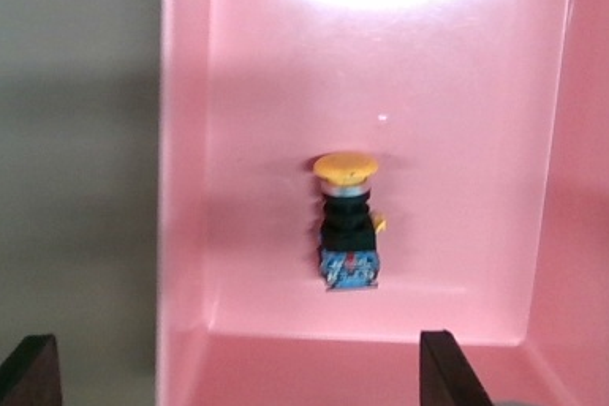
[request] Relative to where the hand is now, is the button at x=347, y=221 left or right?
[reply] Right, I think.
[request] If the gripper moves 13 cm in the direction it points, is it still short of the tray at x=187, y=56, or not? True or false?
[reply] True.
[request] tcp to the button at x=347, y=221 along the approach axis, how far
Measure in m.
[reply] About 0.202 m.
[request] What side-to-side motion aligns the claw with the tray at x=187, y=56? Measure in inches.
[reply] That's 1.4 in to the left.
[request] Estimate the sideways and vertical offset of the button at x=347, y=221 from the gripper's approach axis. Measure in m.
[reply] Go 0.053 m to the right and 0.024 m down.
